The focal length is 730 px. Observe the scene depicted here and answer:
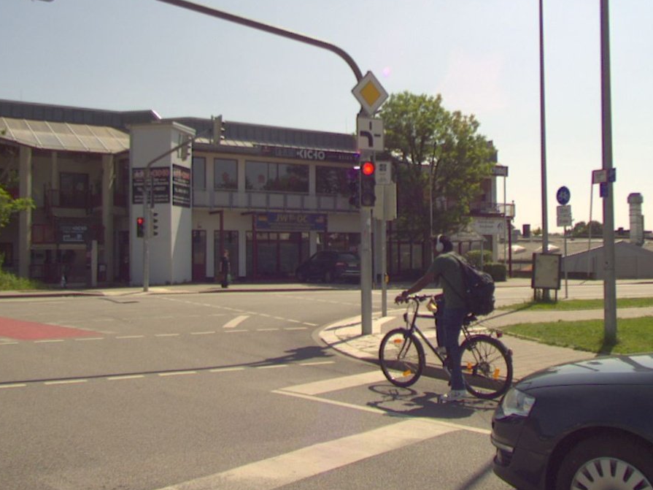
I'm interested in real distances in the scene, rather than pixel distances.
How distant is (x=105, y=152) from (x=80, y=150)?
47.0 inches

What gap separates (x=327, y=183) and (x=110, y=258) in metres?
19.4

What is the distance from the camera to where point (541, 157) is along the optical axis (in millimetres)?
19304

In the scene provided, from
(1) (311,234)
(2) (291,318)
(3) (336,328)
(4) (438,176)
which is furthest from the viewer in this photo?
(1) (311,234)

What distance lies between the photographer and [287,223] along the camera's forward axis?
1631 inches

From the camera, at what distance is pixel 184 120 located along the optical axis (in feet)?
131

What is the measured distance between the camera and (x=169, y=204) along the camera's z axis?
35.1 m

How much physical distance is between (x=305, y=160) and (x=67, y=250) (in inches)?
563

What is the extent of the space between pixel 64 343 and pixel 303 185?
39.8 m

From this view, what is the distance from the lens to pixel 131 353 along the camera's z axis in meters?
11.0

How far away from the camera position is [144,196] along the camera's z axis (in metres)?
30.3

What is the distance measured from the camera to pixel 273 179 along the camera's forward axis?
49847mm

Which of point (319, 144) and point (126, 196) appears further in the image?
point (319, 144)

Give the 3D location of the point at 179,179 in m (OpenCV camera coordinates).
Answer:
(-7.35, -3.16, 36.07)

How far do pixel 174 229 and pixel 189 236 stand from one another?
1903 millimetres

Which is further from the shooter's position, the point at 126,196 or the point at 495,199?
the point at 495,199

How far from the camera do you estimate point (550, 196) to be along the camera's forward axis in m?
23.6

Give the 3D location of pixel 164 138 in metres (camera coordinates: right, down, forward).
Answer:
(-7.92, -5.04, 35.26)

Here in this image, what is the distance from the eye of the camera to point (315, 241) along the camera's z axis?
44.2 meters

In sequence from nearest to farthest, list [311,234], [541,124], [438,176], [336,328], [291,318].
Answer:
[336,328]
[291,318]
[541,124]
[438,176]
[311,234]

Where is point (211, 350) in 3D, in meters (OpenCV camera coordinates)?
(-1.82, 1.62, 11.52)

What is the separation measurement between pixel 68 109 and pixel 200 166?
30.0 ft
